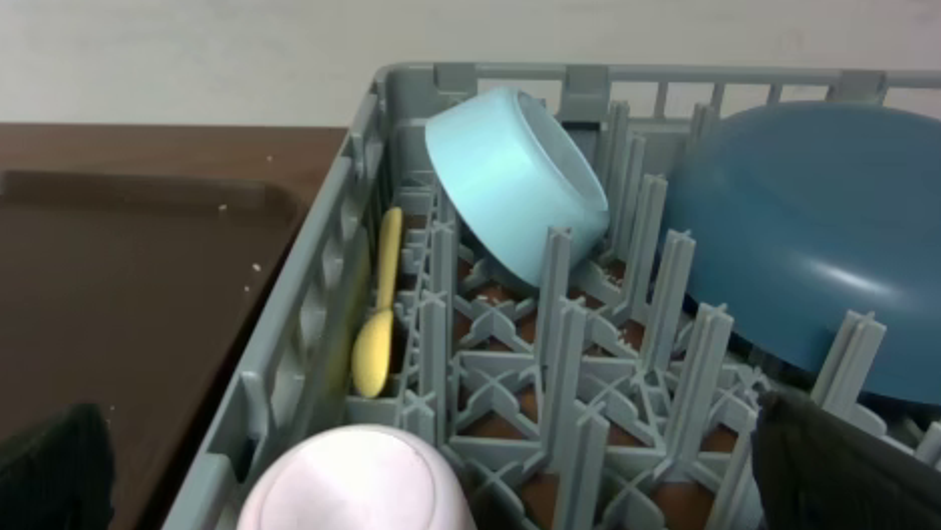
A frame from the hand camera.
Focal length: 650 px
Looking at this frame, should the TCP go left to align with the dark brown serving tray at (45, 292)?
yes

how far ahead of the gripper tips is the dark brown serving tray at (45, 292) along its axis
10.8 inches from the fingertips.

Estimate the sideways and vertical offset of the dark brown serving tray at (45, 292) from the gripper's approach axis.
Go 9.3 inches to the left and 5.5 inches down.

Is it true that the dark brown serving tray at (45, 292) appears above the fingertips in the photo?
Yes.

